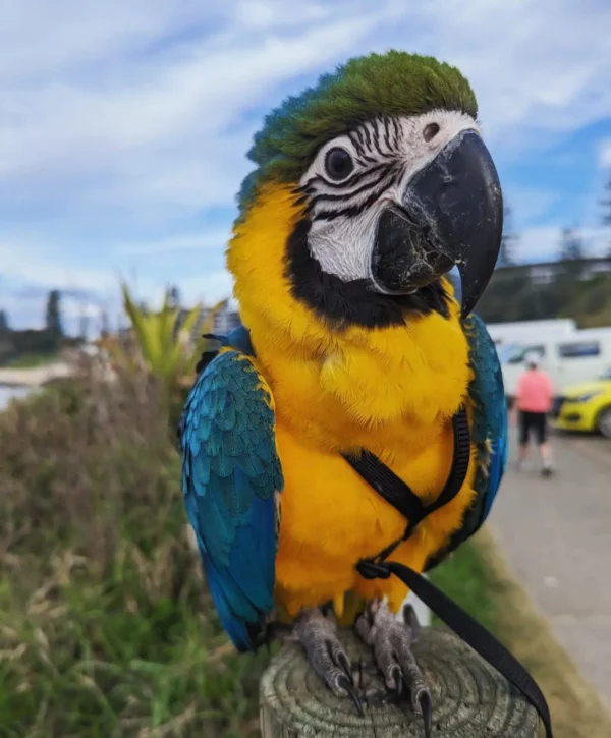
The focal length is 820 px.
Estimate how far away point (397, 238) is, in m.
0.408
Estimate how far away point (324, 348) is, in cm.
42.3
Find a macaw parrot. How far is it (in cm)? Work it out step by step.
Pixel: (352, 366)
Endpoints: (317, 672), (393, 51)
Size in pixels = √((393 − 317)² + (672 − 51)²) = 626 px
Physical size ≈ 33.0 cm
Distance = focal length × physical size / size in pixels = 820 × 33.0 / 626 = 43.2 cm
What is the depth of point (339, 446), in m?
0.436
